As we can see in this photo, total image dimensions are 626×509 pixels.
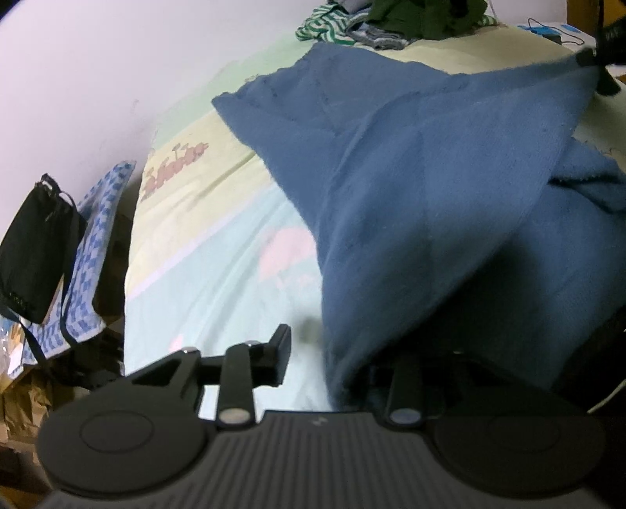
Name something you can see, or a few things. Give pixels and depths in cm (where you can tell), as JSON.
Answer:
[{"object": "blue garment", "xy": [411, 188]}, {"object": "bed", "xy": [219, 250], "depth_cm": 25.6}]

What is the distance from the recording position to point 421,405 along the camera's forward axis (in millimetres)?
63

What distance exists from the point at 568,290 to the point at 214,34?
0.774 m

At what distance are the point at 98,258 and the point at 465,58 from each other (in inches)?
26.19

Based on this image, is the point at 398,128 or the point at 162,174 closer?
the point at 398,128

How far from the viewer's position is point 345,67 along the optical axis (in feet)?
1.121

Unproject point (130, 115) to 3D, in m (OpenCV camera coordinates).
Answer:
(-0.488, -0.369, 0.553)

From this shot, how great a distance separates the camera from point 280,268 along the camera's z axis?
0.730 ft

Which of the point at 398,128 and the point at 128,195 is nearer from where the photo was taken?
the point at 398,128

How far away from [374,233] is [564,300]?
0.420 feet

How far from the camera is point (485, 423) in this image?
5.1cm

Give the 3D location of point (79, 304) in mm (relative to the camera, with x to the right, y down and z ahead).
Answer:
(-390, 69, 343)

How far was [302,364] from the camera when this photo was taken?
0.180 metres

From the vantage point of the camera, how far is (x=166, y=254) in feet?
0.933

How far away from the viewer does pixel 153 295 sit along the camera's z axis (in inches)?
10.24

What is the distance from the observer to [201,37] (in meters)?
0.489

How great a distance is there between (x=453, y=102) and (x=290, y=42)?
543 millimetres

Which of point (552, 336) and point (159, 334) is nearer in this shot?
point (552, 336)
